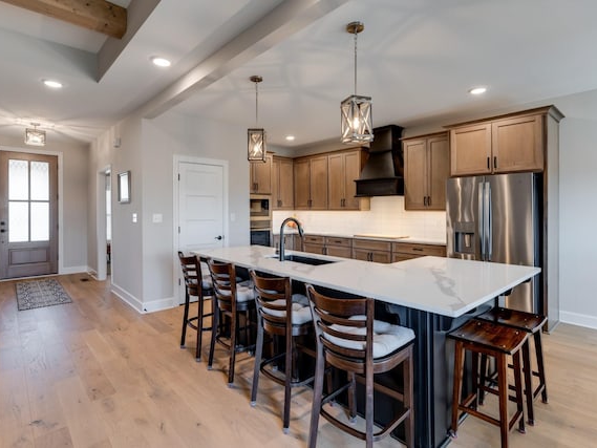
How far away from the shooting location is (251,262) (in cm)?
269

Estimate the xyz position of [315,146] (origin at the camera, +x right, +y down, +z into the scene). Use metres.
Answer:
(0.33, -1.54, 6.76)

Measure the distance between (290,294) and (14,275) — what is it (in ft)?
21.4

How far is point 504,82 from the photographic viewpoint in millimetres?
3544

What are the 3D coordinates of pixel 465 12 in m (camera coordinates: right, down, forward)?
(1.11, -1.41, 2.31)

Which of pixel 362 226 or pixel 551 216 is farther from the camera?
pixel 362 226

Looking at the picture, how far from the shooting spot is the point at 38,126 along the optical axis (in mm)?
5117

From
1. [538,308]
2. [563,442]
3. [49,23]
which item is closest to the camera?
[563,442]

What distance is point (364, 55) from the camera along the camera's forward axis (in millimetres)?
2877

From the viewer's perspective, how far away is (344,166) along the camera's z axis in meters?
5.89

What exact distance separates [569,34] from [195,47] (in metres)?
2.85

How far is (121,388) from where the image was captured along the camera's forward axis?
248 cm

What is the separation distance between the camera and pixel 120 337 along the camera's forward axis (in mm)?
3454

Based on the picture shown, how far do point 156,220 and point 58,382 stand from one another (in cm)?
218

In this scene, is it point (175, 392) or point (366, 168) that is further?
point (366, 168)

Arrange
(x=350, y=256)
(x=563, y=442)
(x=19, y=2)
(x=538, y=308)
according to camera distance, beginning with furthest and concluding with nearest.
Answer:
1. (x=350, y=256)
2. (x=538, y=308)
3. (x=19, y=2)
4. (x=563, y=442)

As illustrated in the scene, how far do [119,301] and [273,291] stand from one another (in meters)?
3.59

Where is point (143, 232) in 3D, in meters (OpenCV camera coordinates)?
(-1.95, 0.11, 4.22)

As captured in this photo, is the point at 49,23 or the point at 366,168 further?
the point at 366,168

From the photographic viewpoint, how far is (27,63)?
2.98 metres

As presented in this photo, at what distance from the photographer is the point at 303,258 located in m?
3.06

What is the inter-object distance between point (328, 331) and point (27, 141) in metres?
5.01

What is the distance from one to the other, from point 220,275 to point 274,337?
656 mm
